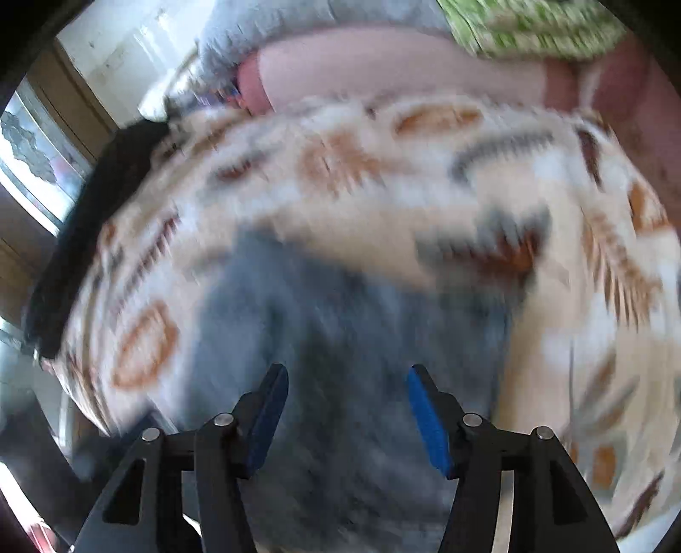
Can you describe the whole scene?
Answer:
A black two-fingered gripper with blue inner pads reaches over a dark grey-blue cloth lying on a cream cover printed with brown, orange and grey leaves. Behind it are pink cushion-like shapes with grey and green-and-white fabrics on top. A black cloth-like item lies along the left side, and the picture is somewhat blurred.
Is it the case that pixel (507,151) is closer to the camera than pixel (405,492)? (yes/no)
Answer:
no
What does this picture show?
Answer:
It shows a blurry view of a black gripper with blue pads above a dark grey-blue cloth spread on a leaf-patterned cover.
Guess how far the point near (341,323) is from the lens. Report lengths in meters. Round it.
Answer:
0.16
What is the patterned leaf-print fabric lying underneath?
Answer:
A dark grey-blue piece of cloth is lying on top of the leaf-print fabric.
